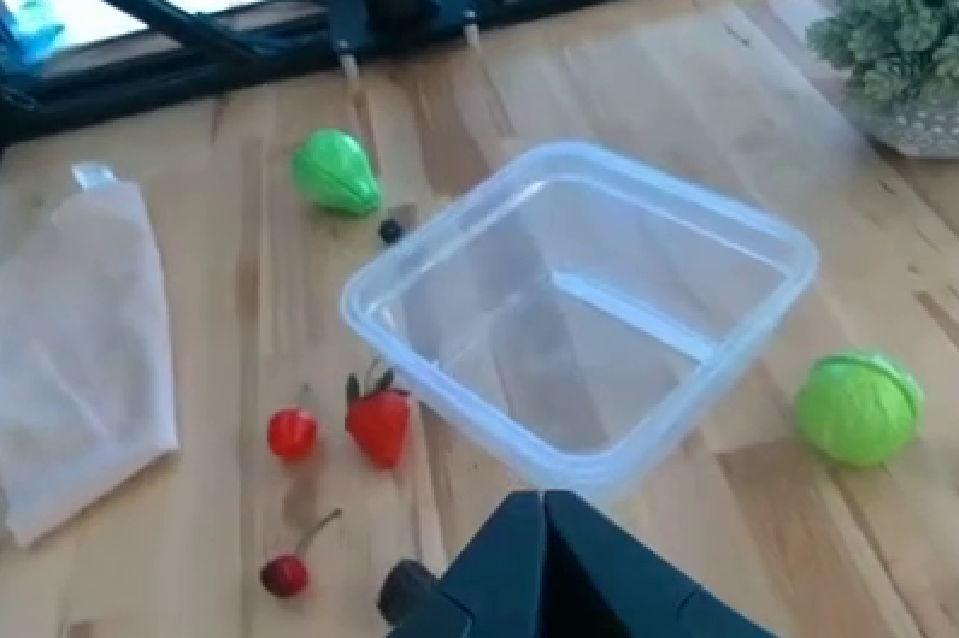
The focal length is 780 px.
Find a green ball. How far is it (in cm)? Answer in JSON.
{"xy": [859, 398], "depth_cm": 32.8}
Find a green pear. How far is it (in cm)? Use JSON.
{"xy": [333, 174], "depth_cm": 50.5}
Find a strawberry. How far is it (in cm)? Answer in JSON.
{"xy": [377, 415], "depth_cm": 38.3}
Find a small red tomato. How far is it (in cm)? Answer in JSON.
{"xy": [292, 424], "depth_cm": 39.0}
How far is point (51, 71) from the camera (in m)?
0.696
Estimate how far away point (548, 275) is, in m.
0.458
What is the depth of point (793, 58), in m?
0.574
